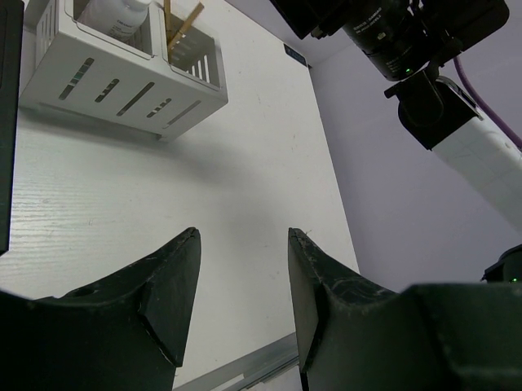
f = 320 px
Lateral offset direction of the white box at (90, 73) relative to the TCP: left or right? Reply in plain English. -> Hmm, left.
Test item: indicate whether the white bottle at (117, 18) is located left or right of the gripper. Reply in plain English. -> Confirmed: left.
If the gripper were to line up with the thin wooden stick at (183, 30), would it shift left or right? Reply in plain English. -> That's left.
